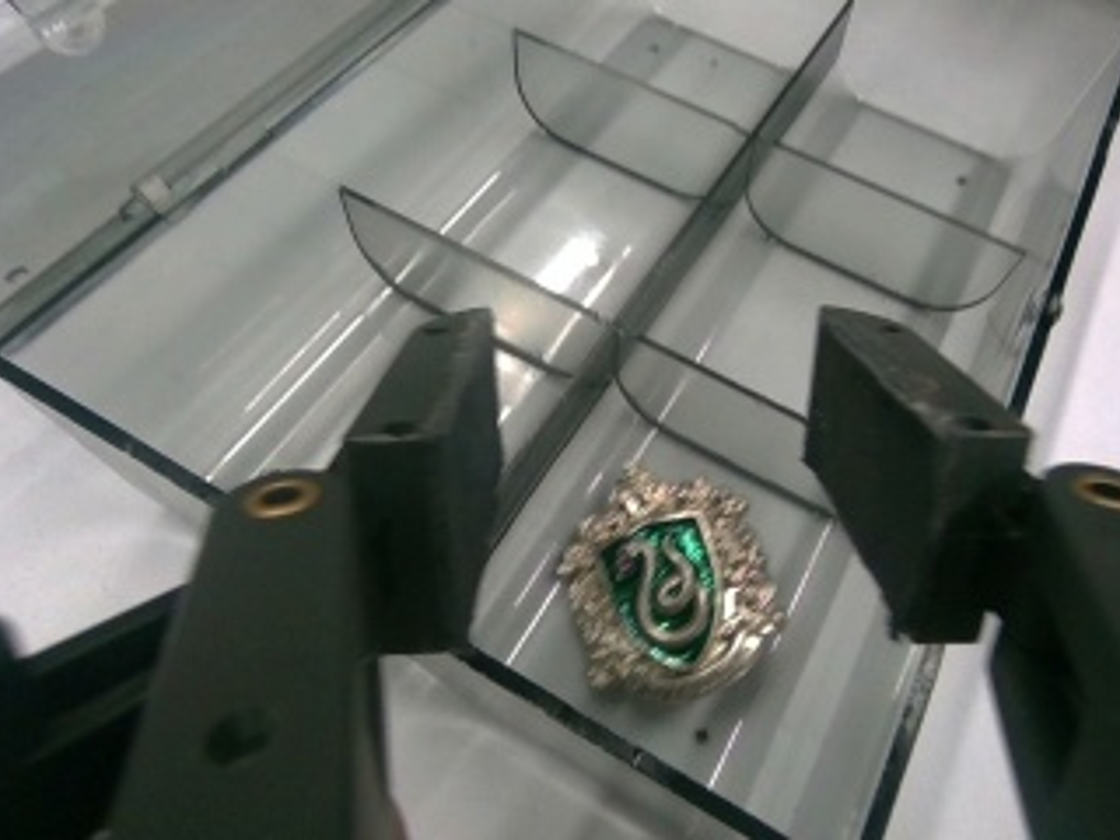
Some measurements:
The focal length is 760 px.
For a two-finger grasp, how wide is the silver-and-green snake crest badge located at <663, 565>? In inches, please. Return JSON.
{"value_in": 1.4}
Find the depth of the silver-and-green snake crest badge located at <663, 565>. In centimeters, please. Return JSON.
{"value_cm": 13.0}
